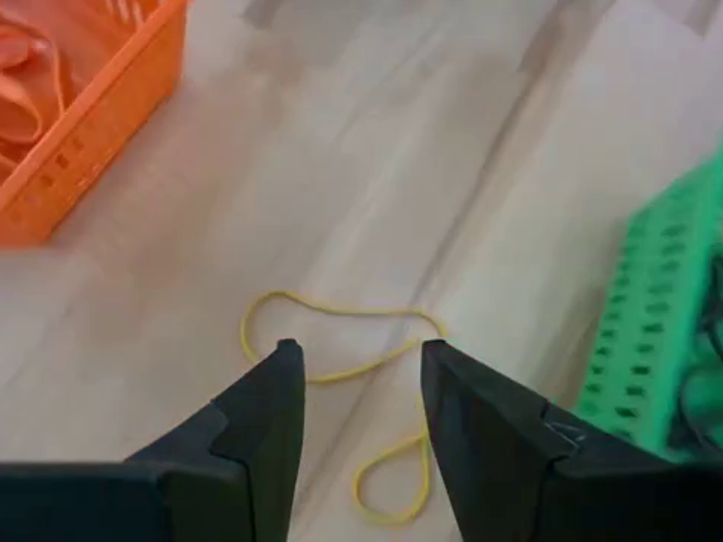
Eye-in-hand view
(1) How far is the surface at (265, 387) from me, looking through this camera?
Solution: 3.1 inches.
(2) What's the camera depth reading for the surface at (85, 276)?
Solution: 6.7 inches.
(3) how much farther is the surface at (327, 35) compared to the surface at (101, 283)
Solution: 1.2 inches.
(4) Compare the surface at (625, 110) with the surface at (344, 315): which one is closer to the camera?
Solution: The surface at (344, 315).
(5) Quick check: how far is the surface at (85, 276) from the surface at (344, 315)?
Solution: 3.8 inches.
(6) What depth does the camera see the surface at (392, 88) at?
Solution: 8.0 inches.
